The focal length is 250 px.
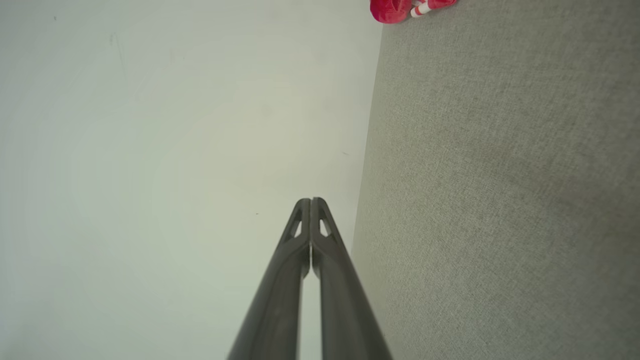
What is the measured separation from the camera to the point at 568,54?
0.12 meters

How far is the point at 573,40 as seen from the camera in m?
0.11

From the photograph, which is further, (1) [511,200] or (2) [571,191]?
(1) [511,200]

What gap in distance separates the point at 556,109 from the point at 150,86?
1.921ft

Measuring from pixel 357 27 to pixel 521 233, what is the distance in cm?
47.9

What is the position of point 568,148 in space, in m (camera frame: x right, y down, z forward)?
(0.125, -0.025, 0.118)

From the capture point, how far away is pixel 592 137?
10.6 cm

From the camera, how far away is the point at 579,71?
0.11 metres

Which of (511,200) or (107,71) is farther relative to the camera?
(107,71)

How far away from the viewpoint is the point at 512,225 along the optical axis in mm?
150

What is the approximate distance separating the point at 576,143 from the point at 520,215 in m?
0.05

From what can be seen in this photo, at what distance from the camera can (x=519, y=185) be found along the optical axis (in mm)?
146

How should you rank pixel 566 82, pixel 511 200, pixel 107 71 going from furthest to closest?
pixel 107 71, pixel 511 200, pixel 566 82

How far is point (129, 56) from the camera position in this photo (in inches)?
17.18

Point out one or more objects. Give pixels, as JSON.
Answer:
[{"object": "garment", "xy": [407, 7]}]

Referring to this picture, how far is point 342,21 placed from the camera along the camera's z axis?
1.511 ft

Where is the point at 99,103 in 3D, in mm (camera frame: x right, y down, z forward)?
(-426, -185, 459)
